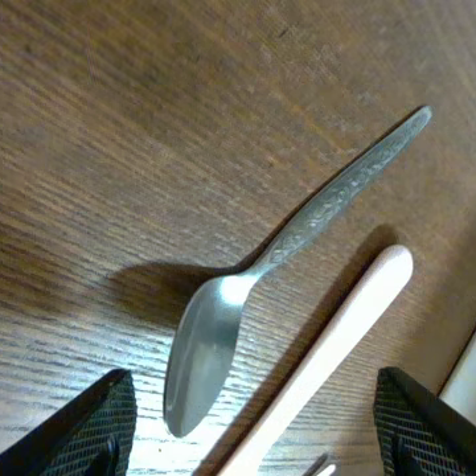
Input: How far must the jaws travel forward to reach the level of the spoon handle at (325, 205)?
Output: 5.9cm
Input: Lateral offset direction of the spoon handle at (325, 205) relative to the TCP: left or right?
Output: Right
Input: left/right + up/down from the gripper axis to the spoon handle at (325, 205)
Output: Right: 2.2cm; up: 2.1cm
